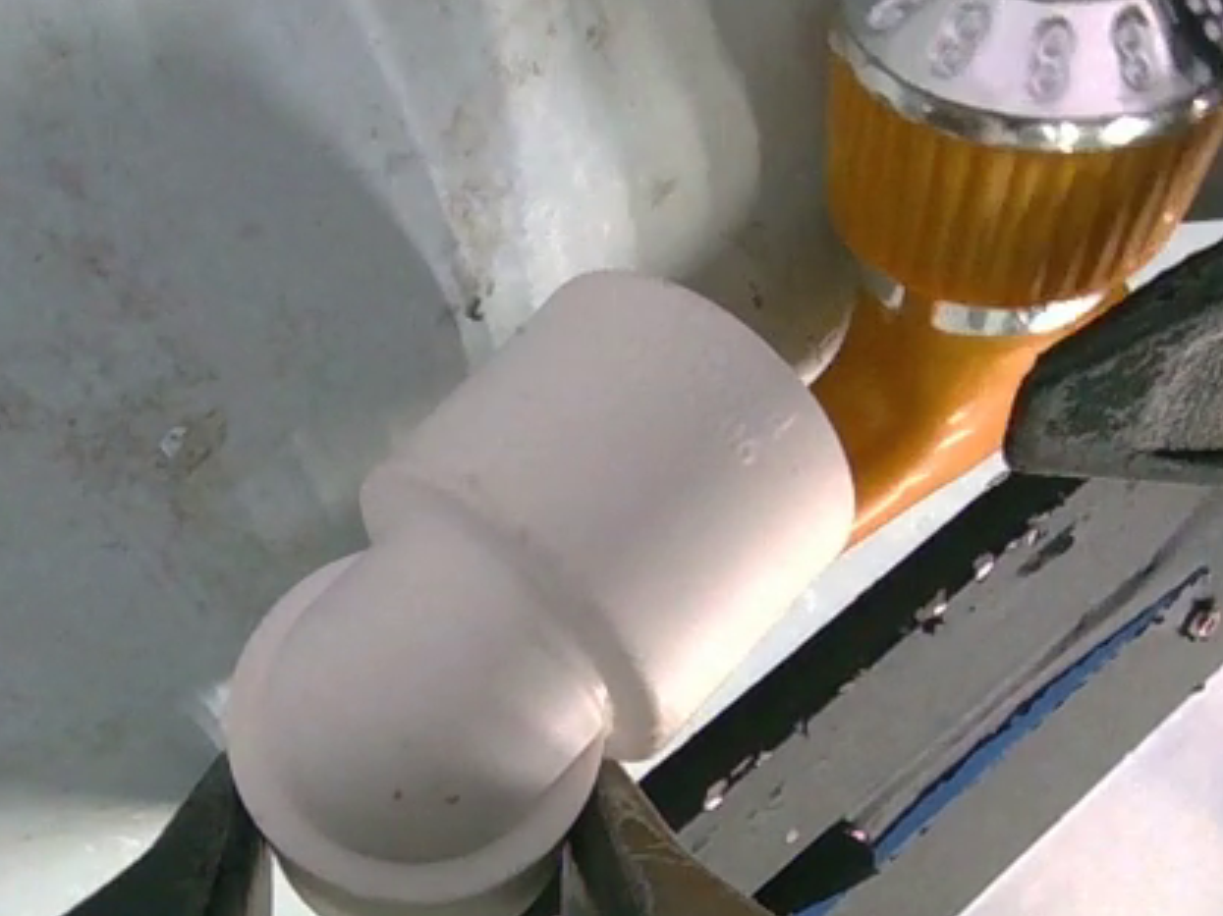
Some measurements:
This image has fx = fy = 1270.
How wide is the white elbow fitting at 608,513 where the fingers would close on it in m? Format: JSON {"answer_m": 0.034}
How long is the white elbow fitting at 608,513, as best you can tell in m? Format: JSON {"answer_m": 0.060}
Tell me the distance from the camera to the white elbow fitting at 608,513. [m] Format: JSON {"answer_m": 0.102}
